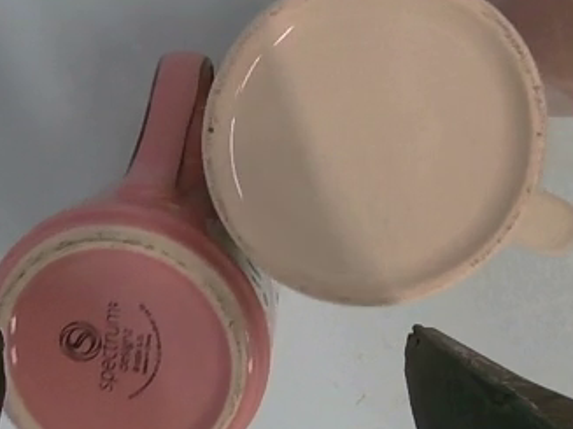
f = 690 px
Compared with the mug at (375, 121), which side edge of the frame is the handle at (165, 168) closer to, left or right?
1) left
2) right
1
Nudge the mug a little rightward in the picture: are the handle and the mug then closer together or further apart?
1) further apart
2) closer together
1
